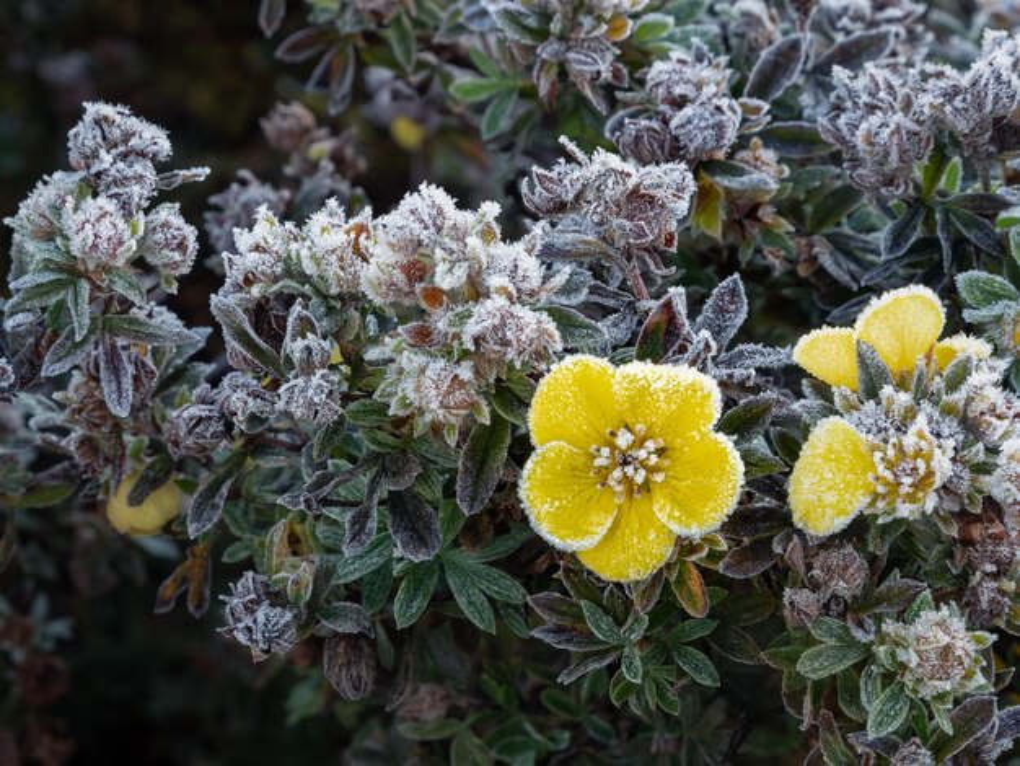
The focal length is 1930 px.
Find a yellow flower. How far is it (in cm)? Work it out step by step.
Position in the image: (626, 463)
Opposite edges: (618, 367), (637, 579)
Span in the image = sqrt((637 - 618)^2 + (579 - 367)^2) = 213 px
True span ≈ 3.0 cm
Distance = focal length * true span / span in the image = 1930 * 3.0 / 213 = 27.2 cm
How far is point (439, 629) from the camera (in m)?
0.342
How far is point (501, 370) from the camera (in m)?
0.273
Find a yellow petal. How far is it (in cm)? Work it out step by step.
Position in the image: (831, 478)
Opposite edges: (817, 533), (844, 421)
Span in the image = sqrt((844 - 817)^2 + (533 - 421)^2) = 115 px
True span ≈ 1.6 cm
Distance = focal length * true span / span in the image = 1930 * 1.6 / 115 = 26.9 cm
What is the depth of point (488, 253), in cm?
27.2
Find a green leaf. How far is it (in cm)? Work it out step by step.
Position in the image: (483, 463)
Opposite edges: (466, 514), (499, 416)
Span in the image = sqrt((499 - 466)^2 + (514 - 416)^2) = 103 px
True span ≈ 1.5 cm
Distance = focal length * true span / span in the image = 1930 * 1.5 / 103 = 28.1 cm
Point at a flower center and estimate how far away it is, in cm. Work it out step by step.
Position in the image: (910, 468)
Opposite edges: (888, 506), (929, 431)
Span in the image = sqrt((929 - 888)^2 + (506 - 431)^2) = 85 px
True span ≈ 1.2 cm
Distance = focal length * true span / span in the image = 1930 * 1.2 / 85 = 27.2 cm
